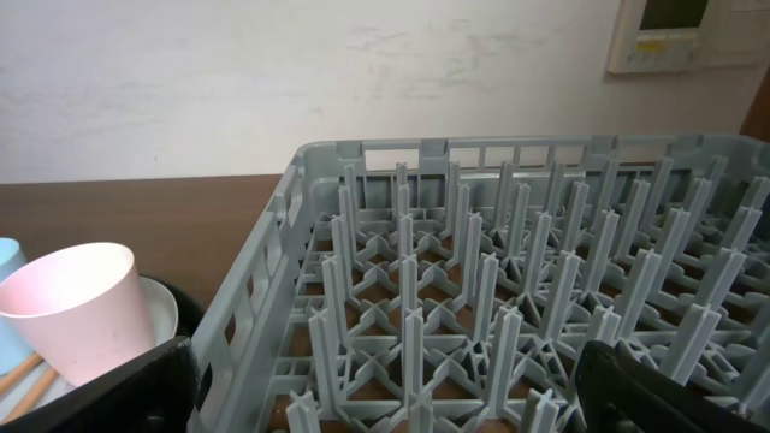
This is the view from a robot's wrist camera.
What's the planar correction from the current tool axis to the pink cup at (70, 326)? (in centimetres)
Left: 19.1 centimetres / down: 8.9 centimetres.
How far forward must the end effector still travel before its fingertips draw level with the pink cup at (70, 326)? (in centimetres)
11.4 centimetres.
